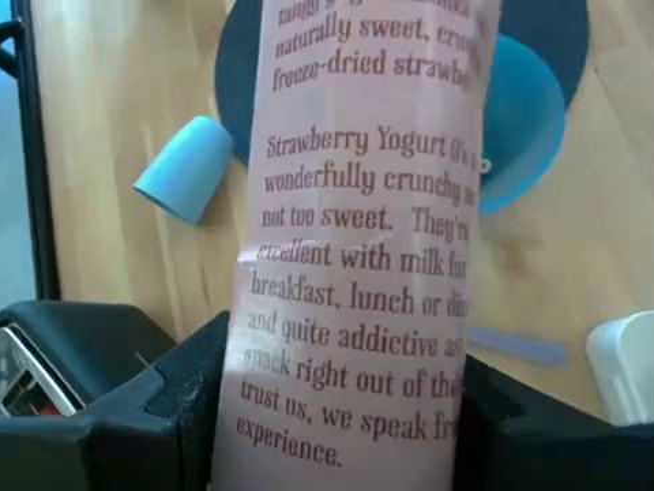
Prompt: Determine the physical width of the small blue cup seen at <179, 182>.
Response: 0.065 meters

